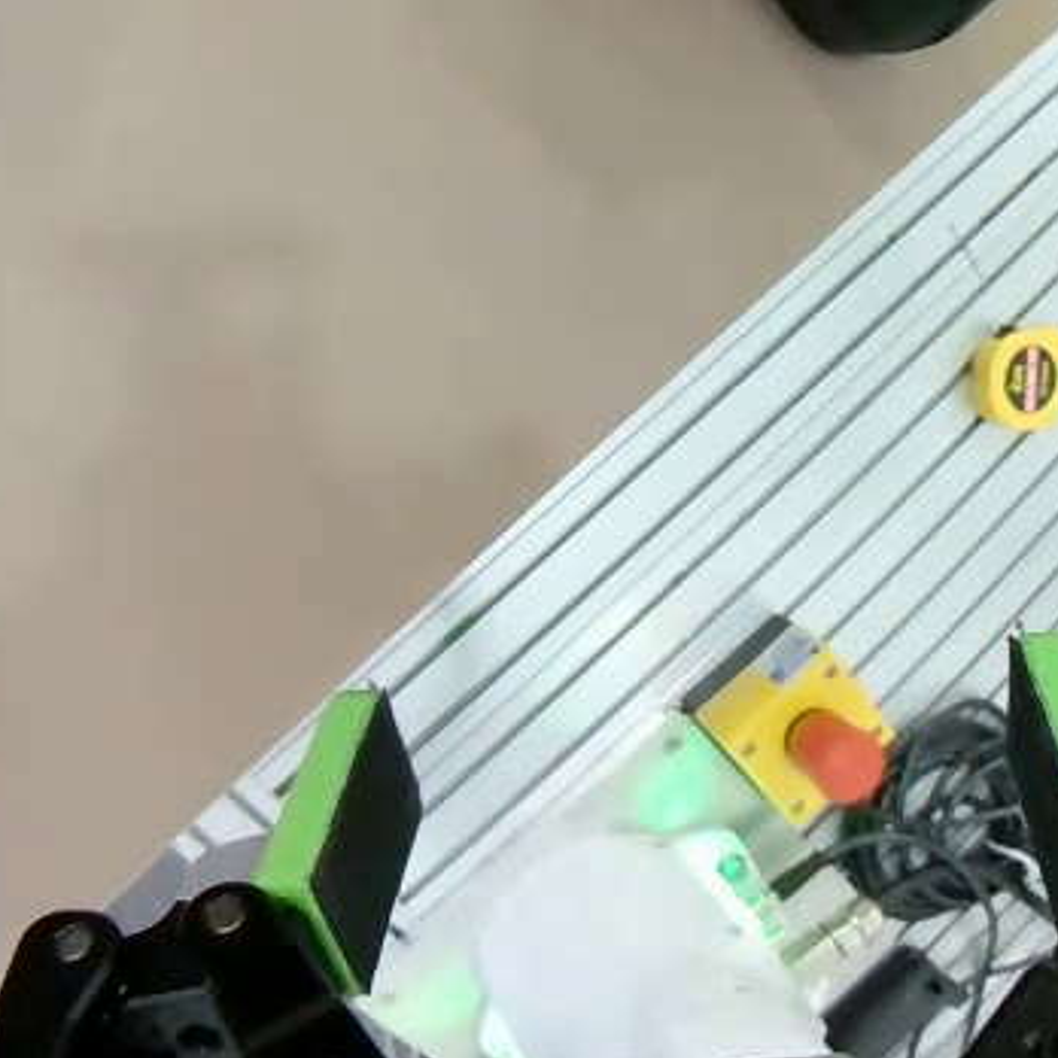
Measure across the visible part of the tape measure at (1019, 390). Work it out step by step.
Real span: about 5.7 cm
Edges: (1019, 329), (1019, 430)
Span in pixels = 430 - 329 = 101 px
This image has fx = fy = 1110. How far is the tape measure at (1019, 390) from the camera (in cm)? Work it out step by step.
Distance = focal length * real span / span in pixels = 1110 * 5.7 / 101 = 62.6 cm
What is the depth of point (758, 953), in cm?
48.8
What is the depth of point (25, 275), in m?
0.31
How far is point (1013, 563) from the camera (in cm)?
65.8
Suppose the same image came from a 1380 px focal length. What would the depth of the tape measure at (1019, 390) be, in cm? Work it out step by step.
Distance = focal length * real span / span in pixels = 1380 * 5.7 / 101 = 77.9 cm
